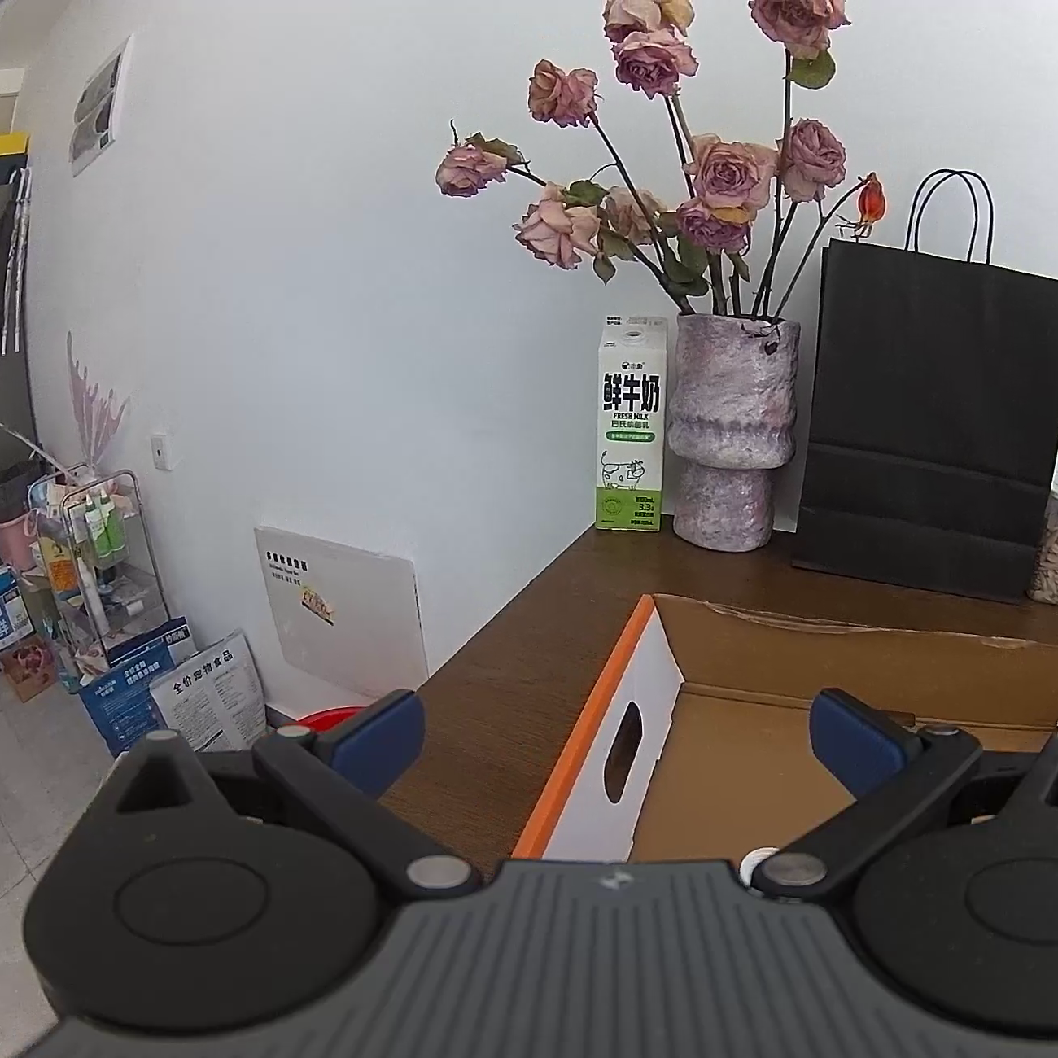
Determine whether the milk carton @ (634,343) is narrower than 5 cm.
No

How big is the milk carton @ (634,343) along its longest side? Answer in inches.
Around 9.4 in, longest side.

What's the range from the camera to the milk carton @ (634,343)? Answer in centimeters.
The depth is 62.3 cm.

